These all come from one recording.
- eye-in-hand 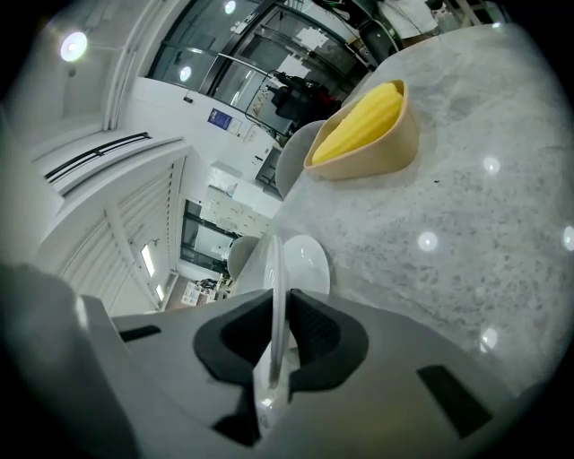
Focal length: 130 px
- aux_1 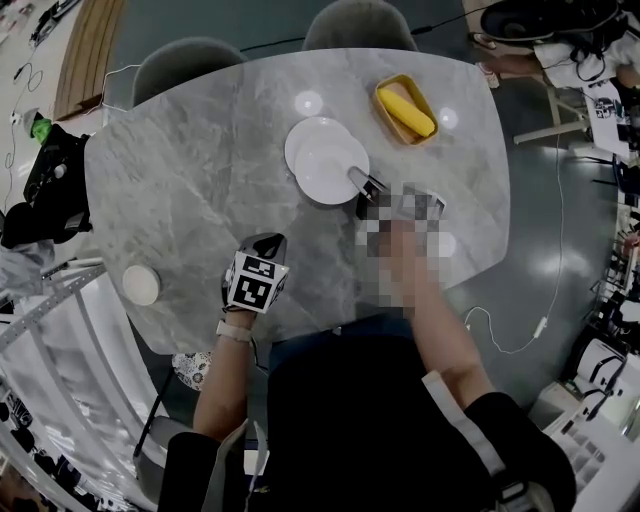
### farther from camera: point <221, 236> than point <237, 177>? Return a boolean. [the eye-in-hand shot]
True

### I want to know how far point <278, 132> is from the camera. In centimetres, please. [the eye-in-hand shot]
238 cm

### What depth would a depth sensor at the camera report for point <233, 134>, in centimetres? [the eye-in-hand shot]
229 cm

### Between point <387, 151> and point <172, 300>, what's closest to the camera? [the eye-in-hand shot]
Point <387, 151>

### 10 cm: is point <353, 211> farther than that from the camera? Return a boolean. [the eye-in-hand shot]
True

